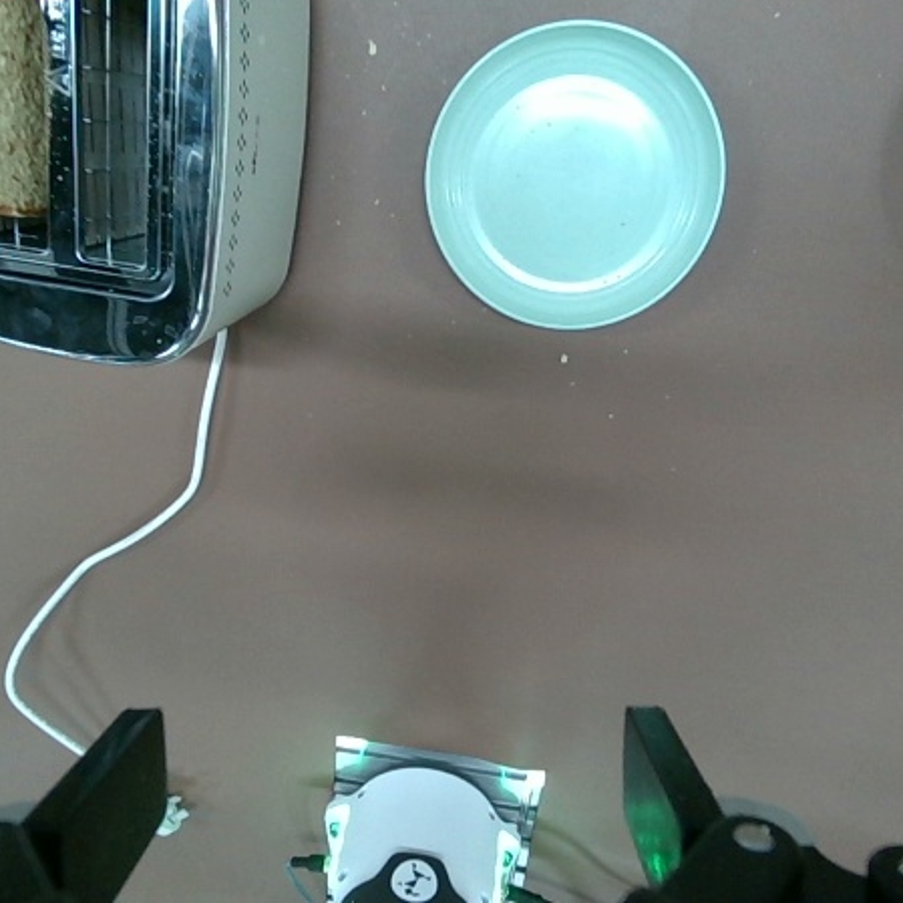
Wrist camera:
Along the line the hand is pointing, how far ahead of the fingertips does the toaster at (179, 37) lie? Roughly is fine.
22 cm.

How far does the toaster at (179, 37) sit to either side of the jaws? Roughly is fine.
12 cm left.

